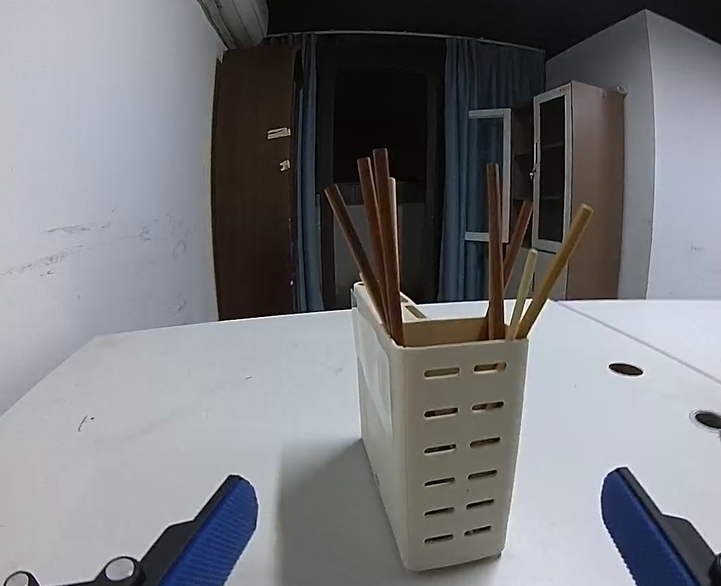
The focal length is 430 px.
Depth estimate for the spot at 159,417, please. Answer in a sentence.

The z-distance from the camera to the spot at 159,417 is 0.49 m.

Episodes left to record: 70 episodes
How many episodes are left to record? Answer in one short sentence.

There are 70 episodes left to record.

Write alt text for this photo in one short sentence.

A cream slotted holder with brown and tan sticks stands on a white table between two blue gripper fingers.

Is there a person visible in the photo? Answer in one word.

No

distance from camera to the point at 373,3? Answer in a sentence.

From where the picture was taken, the point at 373,3 is about 2.51 m away.

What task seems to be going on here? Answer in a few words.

Handling sticks in a holder

